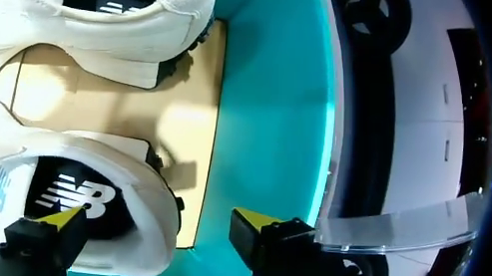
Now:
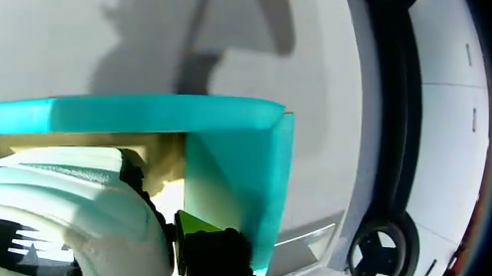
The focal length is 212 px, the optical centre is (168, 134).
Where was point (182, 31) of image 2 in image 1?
out of view
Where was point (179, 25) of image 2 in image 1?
out of view
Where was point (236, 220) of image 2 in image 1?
moved
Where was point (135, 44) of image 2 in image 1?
out of view
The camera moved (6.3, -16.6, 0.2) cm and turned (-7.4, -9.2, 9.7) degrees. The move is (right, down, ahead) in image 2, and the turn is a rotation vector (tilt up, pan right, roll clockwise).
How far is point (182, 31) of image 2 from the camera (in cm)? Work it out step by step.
Match in image 1: out of view, so can't triangulate
Depth ≈ 18.3 cm
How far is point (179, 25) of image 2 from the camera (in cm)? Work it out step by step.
Match in image 1: out of view, so can't triangulate
Depth ≈ 18.2 cm
